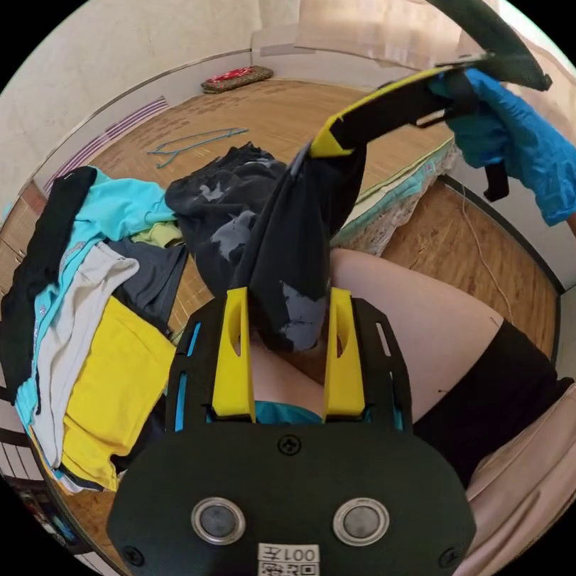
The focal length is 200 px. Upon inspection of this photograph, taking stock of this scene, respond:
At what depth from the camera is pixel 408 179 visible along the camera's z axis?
391 mm

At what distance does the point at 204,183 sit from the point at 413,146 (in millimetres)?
602

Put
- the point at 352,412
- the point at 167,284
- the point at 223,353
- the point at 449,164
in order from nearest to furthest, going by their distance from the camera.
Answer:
the point at 352,412, the point at 223,353, the point at 167,284, the point at 449,164

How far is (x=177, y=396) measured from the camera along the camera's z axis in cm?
6.2

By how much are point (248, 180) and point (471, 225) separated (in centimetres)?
141.9

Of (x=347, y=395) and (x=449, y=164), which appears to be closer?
(x=347, y=395)

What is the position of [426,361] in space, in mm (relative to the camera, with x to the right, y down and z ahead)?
(139, 74, 164)

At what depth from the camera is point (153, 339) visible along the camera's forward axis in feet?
0.75

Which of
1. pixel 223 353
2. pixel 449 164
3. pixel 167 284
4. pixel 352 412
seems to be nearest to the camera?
pixel 352 412

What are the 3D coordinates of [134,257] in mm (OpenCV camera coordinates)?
(-275, -55, 296)

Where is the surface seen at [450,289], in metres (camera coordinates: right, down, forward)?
(0.212, 0.001, 0.209)

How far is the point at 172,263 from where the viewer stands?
0.29 meters

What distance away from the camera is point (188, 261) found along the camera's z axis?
0.976ft

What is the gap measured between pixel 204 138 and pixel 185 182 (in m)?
0.39

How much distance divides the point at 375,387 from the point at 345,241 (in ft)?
1.03

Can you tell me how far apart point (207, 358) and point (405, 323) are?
196 mm

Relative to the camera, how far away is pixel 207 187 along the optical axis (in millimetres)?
322

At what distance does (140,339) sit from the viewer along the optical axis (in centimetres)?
22.8

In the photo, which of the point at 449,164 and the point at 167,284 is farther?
the point at 449,164

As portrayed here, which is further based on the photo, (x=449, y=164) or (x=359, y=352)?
(x=449, y=164)

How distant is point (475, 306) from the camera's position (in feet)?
0.57

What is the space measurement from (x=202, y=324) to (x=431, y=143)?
2.731ft

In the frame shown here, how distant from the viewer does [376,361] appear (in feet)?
0.24
